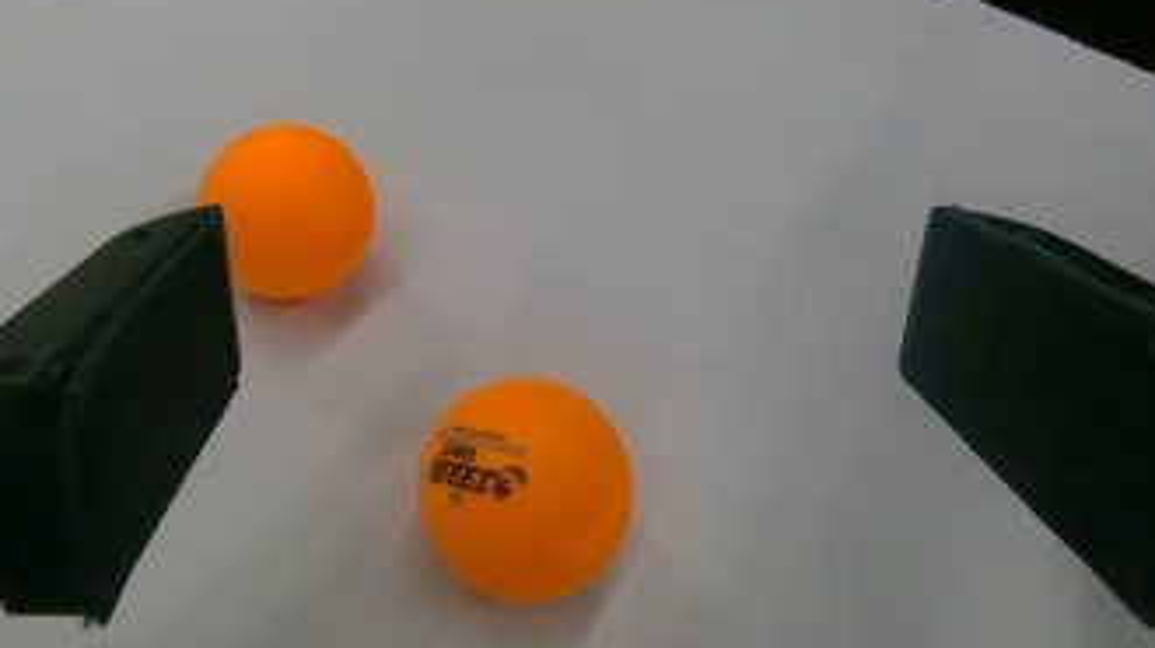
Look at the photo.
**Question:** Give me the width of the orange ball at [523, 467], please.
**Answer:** 1.5 inches

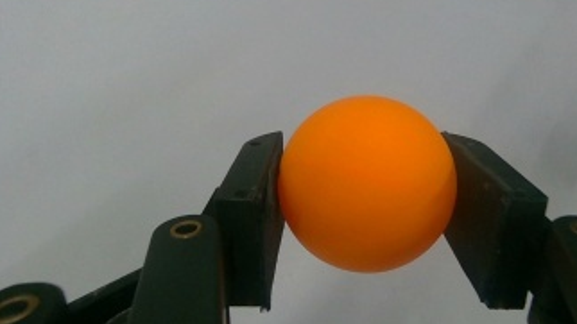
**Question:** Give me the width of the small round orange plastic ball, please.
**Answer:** 1.6 inches

